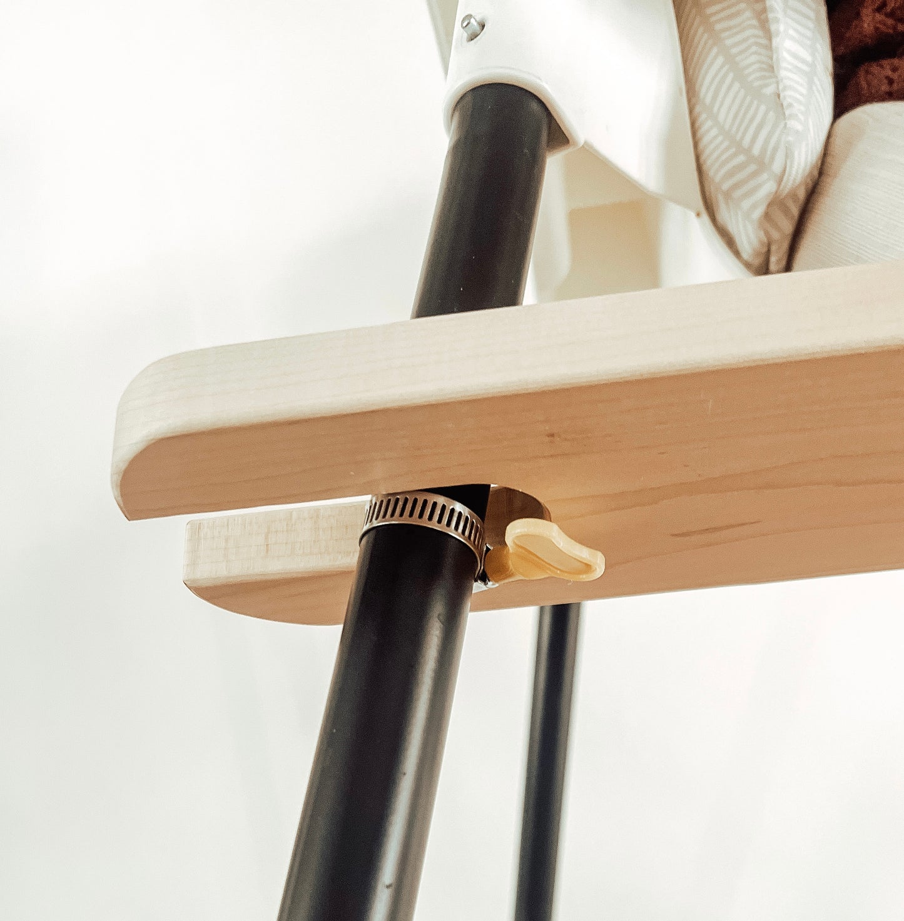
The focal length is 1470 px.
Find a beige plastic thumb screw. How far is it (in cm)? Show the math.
Location: (541, 554)
Edges: (487, 552), (605, 559)
Size in the image = √((605 - 487)² + (559 - 552)²) = 118 px
Real size ≈ 2.8 cm
Distance = focal length × real size / size in the image = 1470 × 2.8 / 118 = 34.9 cm
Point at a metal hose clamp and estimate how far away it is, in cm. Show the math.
Location: (428, 517)
Edges: (370, 503), (483, 529)
Size in the image = √((483 - 370)² + (529 - 503)²) = 116 px
Real size ≈ 2.6 cm
Distance = focal length × real size / size in the image = 1470 × 2.6 / 116 = 32.9 cm
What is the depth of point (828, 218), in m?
0.419
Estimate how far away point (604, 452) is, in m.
0.328
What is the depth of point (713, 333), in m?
0.296
